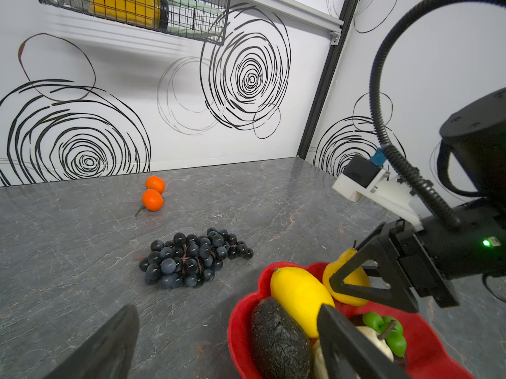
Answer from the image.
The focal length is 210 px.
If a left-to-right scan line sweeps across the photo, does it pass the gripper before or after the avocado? before
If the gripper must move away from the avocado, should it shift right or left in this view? left
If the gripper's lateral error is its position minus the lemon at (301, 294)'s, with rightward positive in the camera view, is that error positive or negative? negative
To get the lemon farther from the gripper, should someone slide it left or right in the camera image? right
